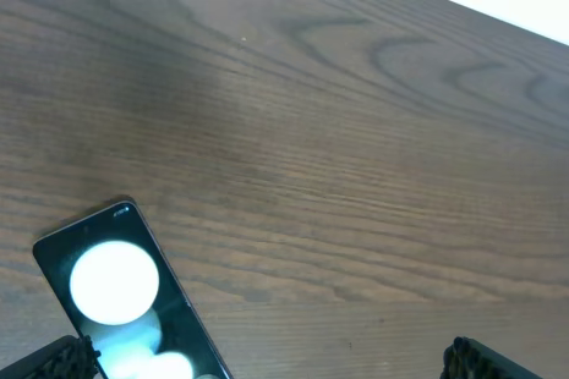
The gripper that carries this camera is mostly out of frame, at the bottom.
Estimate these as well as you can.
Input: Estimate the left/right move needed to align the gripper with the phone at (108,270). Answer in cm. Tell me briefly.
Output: Roughly 10.7 cm left for the phone.
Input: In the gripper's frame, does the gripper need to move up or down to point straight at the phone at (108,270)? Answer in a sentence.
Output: You'd move down.
